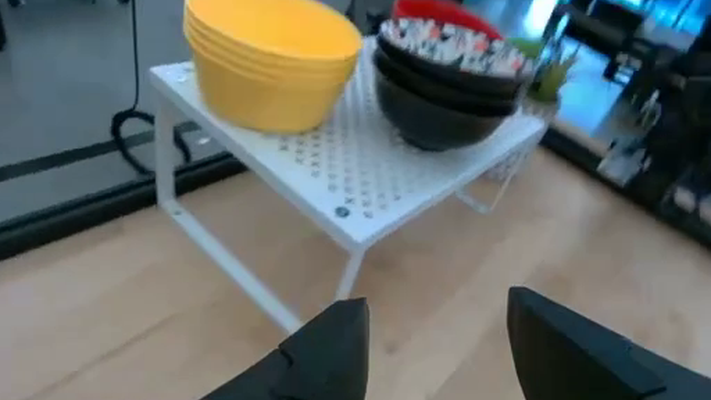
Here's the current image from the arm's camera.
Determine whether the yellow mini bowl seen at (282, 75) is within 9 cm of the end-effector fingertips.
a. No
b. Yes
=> a.
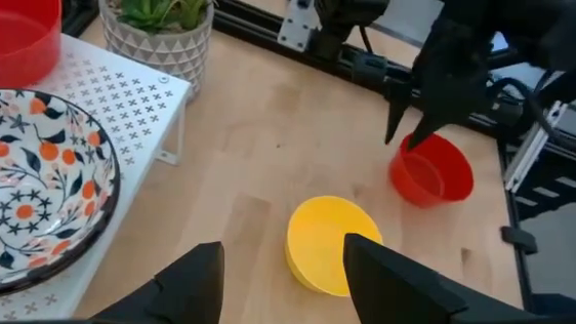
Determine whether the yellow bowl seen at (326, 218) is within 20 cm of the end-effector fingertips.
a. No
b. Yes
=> a.
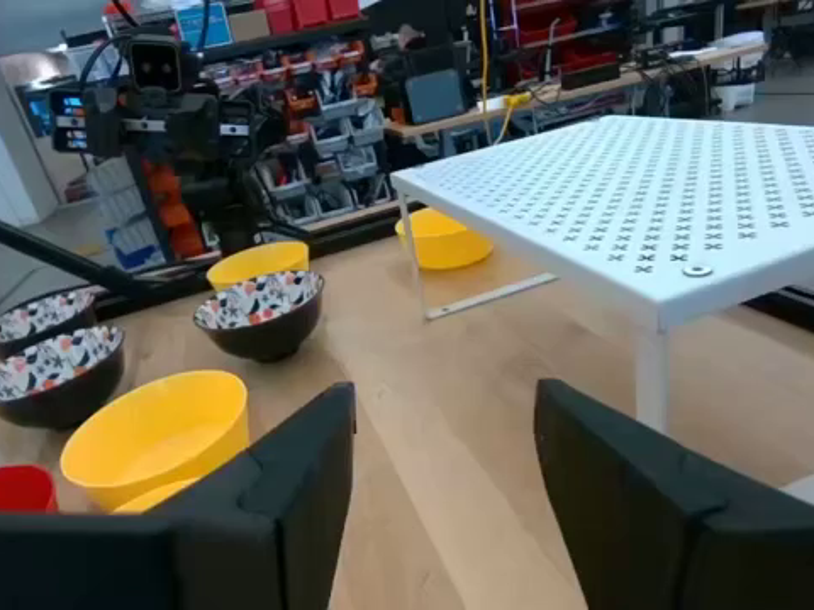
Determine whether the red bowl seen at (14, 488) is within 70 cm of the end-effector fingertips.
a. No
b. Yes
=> b.
